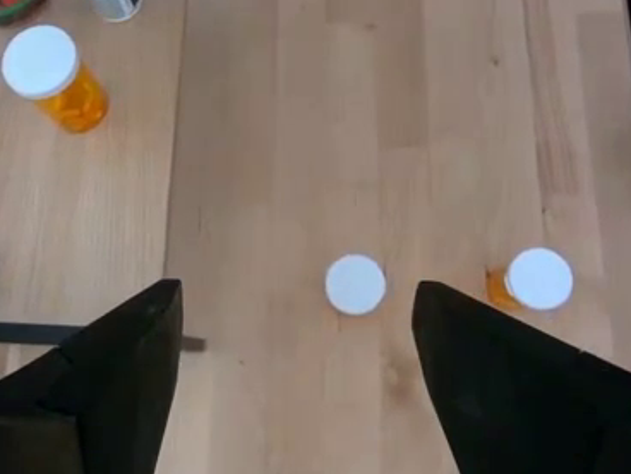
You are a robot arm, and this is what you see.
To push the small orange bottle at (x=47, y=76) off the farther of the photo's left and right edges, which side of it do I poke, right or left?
left
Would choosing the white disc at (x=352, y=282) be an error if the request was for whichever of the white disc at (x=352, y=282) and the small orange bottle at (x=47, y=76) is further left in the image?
yes
